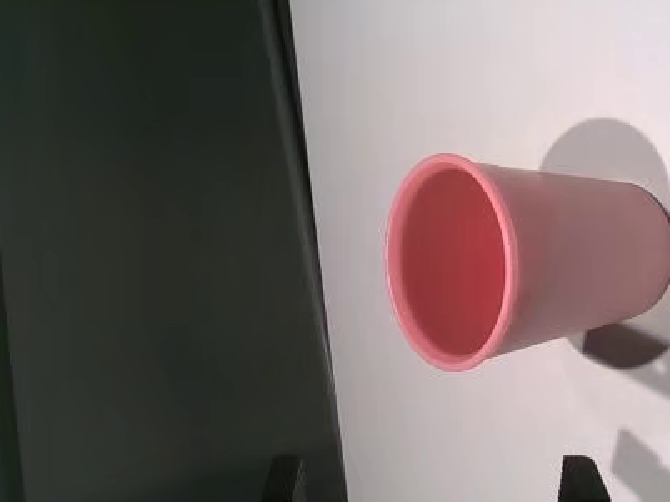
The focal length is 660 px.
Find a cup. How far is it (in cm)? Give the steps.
Position in the image: (482, 269)
Edge pixels: (387, 251), (659, 297)
Size in pixels = sqrt((659 - 387)**2 + (297 - 251)**2) = 276 px
True size ~ 9.7 cm
Distance from the camera = focal length * true size / size in pixels = 660 * 9.7 / 276 = 23.2 cm
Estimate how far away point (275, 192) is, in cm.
98.5
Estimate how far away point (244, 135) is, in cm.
98.2
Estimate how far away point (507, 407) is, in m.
0.31
